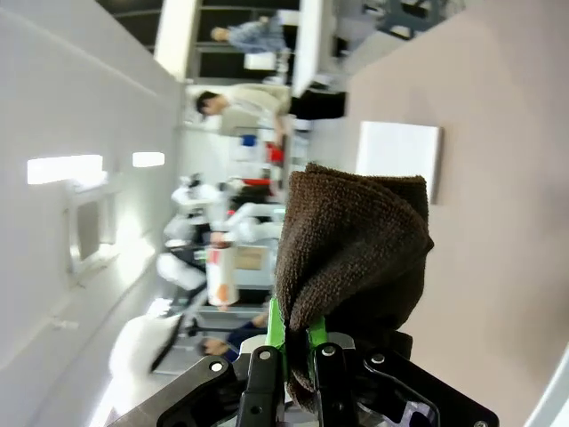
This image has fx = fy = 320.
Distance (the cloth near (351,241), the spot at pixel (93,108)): 2.90 meters
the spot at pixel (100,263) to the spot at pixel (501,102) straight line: 3.15 meters
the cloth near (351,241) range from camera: 0.12 meters
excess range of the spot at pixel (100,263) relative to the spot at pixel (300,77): 0.97 meters
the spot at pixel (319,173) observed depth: 0.13 meters
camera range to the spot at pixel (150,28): 3.69 meters
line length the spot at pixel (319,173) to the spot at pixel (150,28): 4.81 meters
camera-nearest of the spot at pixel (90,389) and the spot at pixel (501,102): the spot at pixel (501,102)
